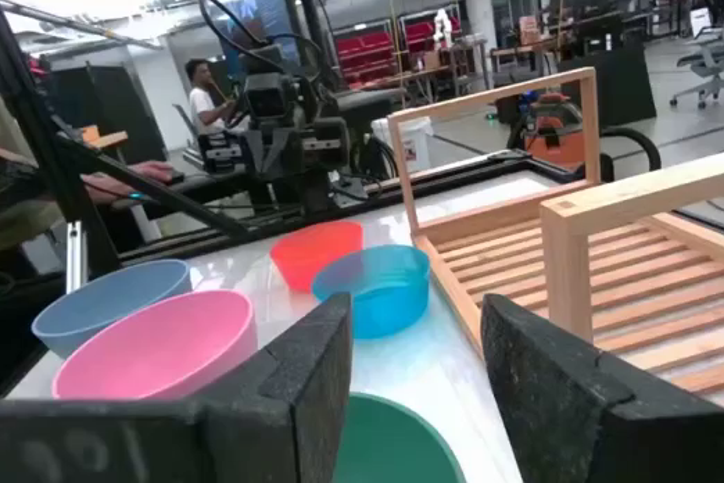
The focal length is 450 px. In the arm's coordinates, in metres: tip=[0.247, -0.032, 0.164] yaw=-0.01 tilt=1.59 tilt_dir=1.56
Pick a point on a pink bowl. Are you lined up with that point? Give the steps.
Pink bowl: at (172, 346)
Spot straight below the gripper: below the image
Offset right in the image ≈ -0.238 m
Offset up in the image ≈ 0.259 m
Image right, in the arm's axes = (cos(yaw), sin(yaw)) = (cos(-0.01), sin(-0.01)) = (1.000, -0.010)
Image up, in the arm's axes = (-sin(yaw), cos(yaw)) = (0.010, 1.000)
Move = offset right · image right + offset up · image up = -0.238 · (1.000, -0.010) + 0.259 · (0.010, 1.000) = (-0.235, 0.261) m
Goal = tip + move = (0.247, -0.032) + (-0.235, 0.261) = (0.012, 0.229) m
Distance to move = √((-0.235)² + 0.261²) = 0.351 m
Lined up (within 0.02 m)? 0.351 ≥ 0.02, so no
